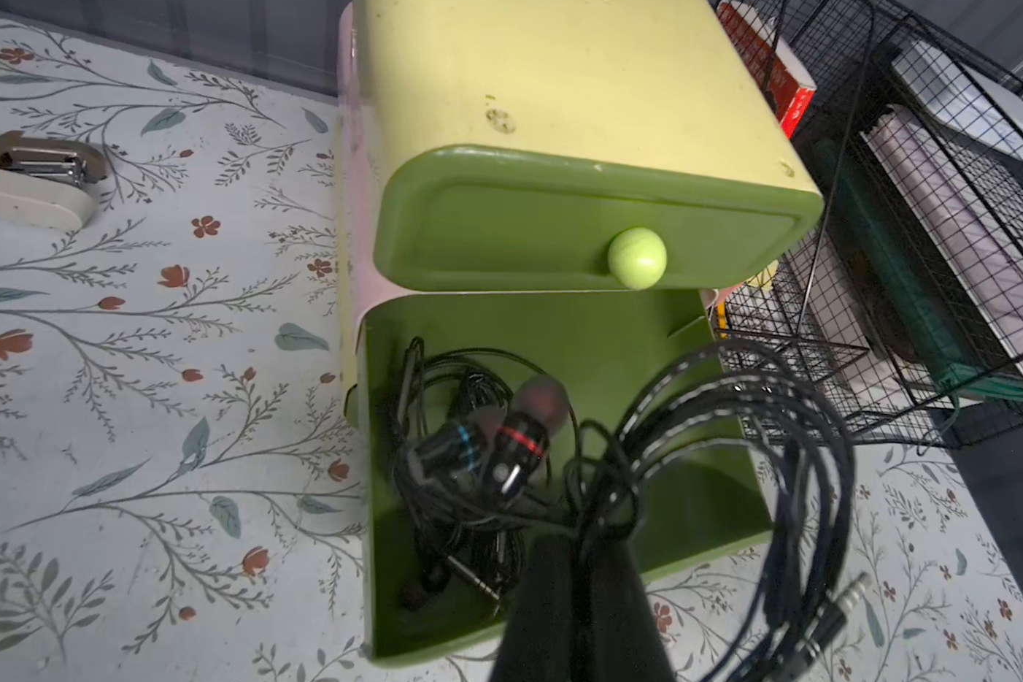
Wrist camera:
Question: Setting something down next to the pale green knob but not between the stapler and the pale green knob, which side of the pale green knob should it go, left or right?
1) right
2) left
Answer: 1

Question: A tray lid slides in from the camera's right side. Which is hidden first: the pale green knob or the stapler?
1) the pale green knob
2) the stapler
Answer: 1

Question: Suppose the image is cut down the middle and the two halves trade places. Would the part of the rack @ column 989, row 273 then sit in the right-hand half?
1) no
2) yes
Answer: 1

